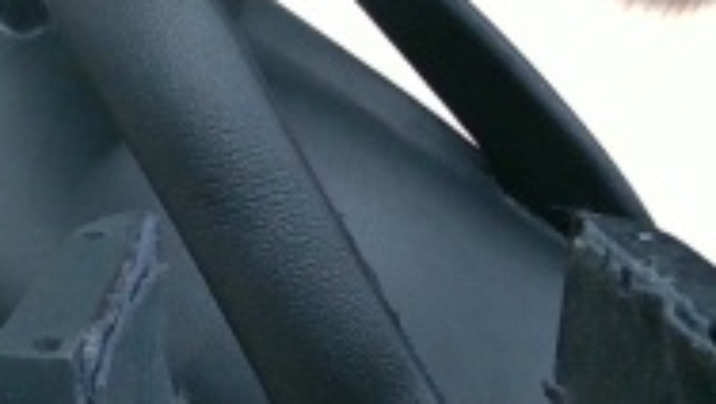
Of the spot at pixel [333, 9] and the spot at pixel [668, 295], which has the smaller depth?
The spot at pixel [668, 295].
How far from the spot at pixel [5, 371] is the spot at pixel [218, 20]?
About 79 mm.
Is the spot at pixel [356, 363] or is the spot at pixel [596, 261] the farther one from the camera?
The spot at pixel [356, 363].
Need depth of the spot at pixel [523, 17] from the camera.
About 263 mm.
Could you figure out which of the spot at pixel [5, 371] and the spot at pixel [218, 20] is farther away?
The spot at pixel [218, 20].
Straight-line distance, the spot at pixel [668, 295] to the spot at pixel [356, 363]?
About 52 mm.
